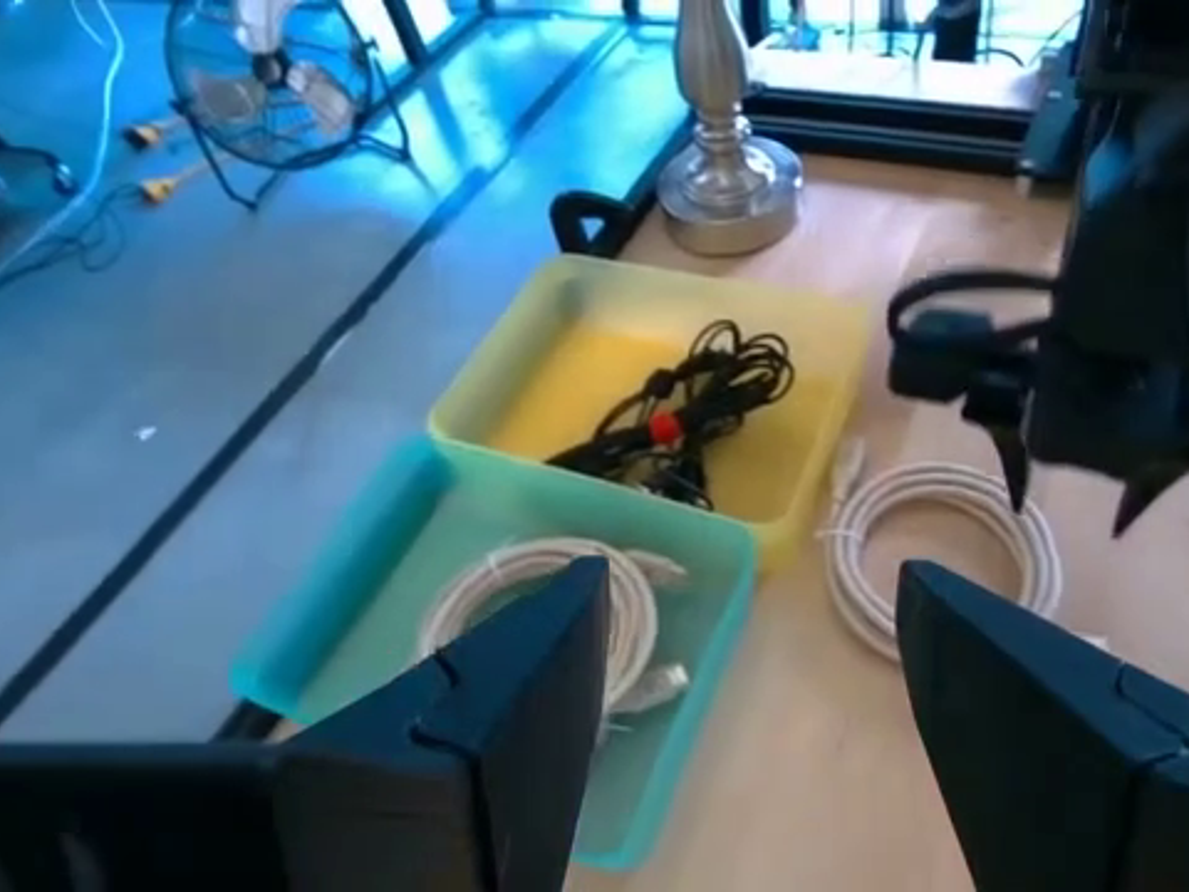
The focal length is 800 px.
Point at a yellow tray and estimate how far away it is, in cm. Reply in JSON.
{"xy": [600, 323], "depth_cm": 65.3}
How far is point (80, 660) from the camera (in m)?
1.567
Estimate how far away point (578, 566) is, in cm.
10.3
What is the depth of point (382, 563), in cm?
53.4
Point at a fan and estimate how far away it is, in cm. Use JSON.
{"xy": [276, 73], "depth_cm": 241.8}
